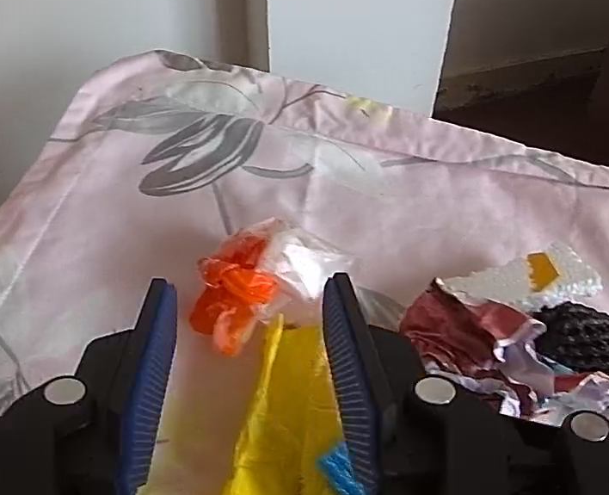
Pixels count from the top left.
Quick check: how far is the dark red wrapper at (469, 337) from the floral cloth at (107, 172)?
Somewhere around 22 centimetres.

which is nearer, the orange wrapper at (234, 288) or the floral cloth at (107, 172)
The orange wrapper is closest.

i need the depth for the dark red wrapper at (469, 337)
Roughly 20 centimetres from the viewpoint.

